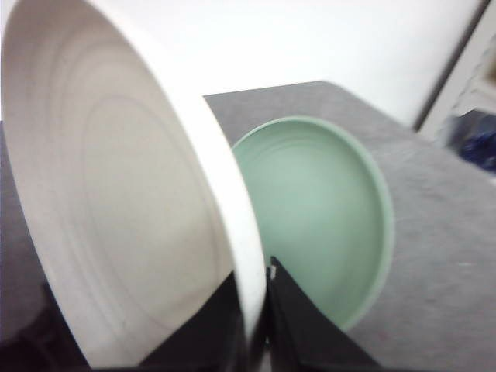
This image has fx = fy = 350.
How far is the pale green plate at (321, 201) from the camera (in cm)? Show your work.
Actual span ~ 18.5 cm
Edges: (295, 117), (355, 322)
Span in pixels = sqrt((355 - 295)**2 + (322 - 117)**2) = 214 px
Depth = focal length * actual span / span in pixels = 350 * 18.5 / 214 = 30.3 cm
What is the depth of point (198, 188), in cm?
13.6
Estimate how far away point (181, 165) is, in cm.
13.8
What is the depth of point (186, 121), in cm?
8.6
